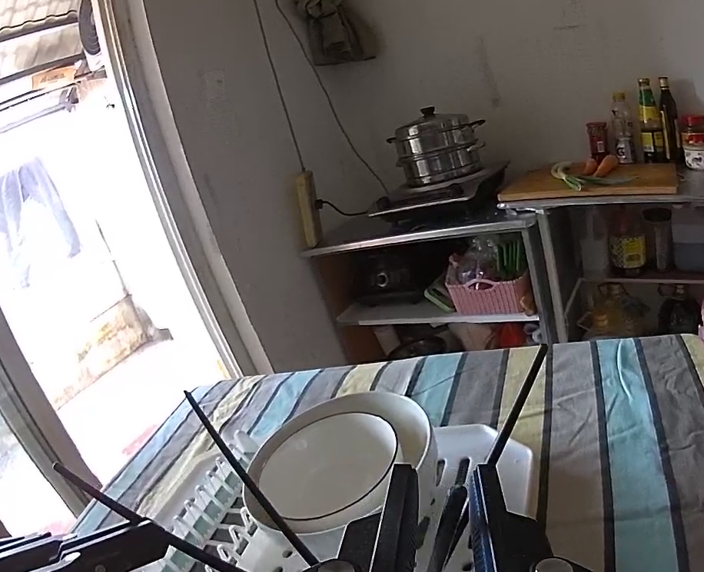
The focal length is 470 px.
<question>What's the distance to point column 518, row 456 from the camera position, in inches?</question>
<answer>Roughly 13.7 in</answer>
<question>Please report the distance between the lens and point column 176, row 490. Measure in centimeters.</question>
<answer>Roughly 48.3 cm</answer>
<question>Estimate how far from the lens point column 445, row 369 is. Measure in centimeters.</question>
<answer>Roughly 53.5 cm</answer>
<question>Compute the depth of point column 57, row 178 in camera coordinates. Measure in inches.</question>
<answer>Roughly 96.1 in</answer>
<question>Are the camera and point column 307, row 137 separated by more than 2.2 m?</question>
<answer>No</answer>
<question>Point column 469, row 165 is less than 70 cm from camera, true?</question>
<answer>No</answer>
